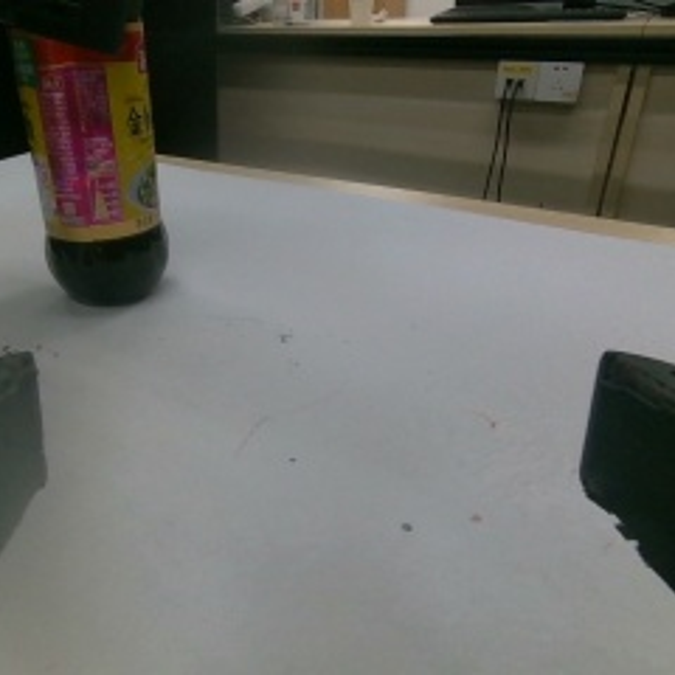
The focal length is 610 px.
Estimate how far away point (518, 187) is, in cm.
145.4
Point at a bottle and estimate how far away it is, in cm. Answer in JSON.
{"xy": [82, 88], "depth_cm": 26.5}
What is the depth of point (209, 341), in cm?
28.9
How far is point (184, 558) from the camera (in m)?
0.177
